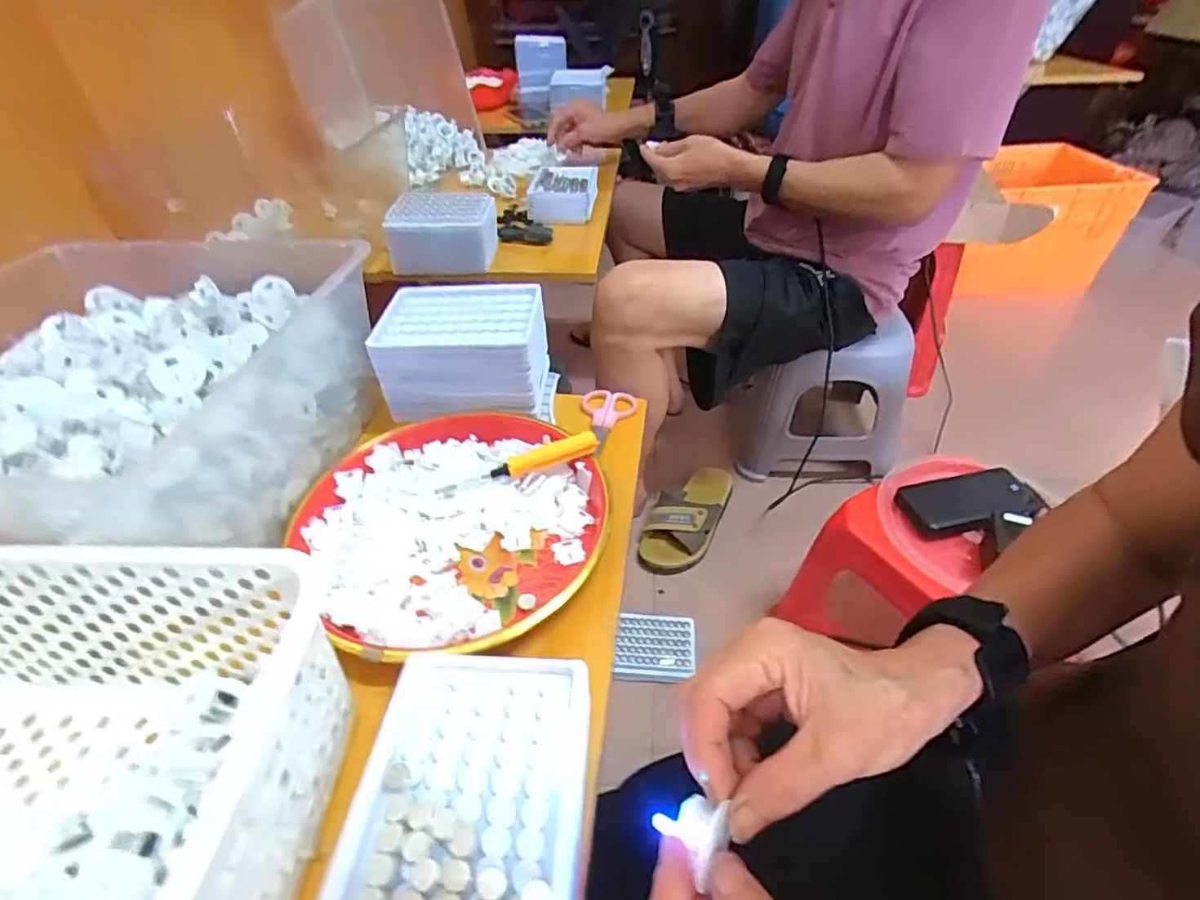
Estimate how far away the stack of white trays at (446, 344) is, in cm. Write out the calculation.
Endpoints: (367, 352), (548, 352)
Actual span: about 16.2 cm
Apparent span = 548 - 367 = 181 px
Focal length: about 570 px
Distance from the camera = focal length * actual span / apparent span = 570 * 16.2 / 181 = 51.0 cm
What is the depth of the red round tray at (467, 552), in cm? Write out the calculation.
Endpoints: (284, 538), (606, 536)
Actual span: about 23.3 cm
Apparent span = sqrt((606 - 284)^2 + (538 - 536)^2) = 322 px
Distance from the camera = focal length * actual span / apparent span = 570 * 23.3 / 322 = 41.2 cm
